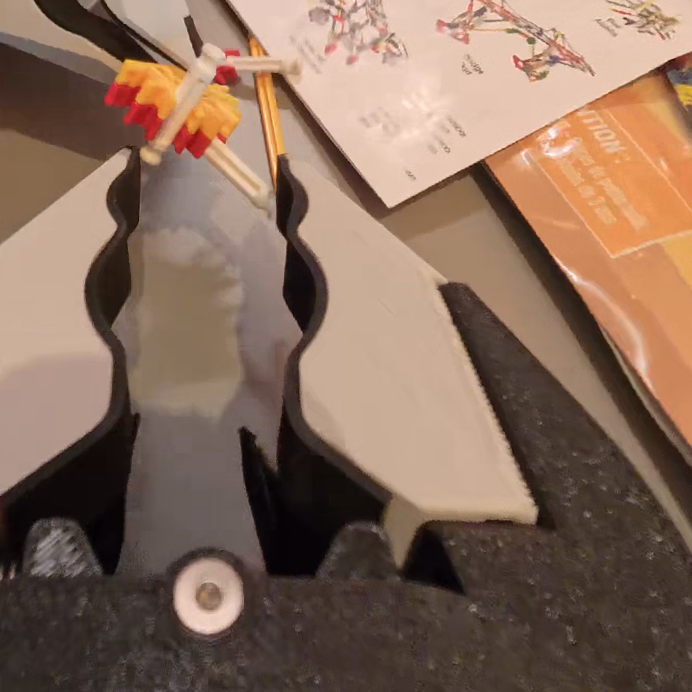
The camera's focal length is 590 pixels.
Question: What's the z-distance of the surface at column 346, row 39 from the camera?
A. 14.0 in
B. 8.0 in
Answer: B.

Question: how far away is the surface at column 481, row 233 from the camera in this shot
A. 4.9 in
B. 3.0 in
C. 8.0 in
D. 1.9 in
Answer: C.

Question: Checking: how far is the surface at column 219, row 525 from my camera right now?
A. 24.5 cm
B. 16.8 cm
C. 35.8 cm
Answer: B.

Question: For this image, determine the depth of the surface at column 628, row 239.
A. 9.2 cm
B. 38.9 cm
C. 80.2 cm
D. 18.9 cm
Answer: D.

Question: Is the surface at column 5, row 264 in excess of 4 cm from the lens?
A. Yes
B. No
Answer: A.

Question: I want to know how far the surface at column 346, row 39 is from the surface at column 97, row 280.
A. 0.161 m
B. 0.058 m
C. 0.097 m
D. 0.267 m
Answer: A.

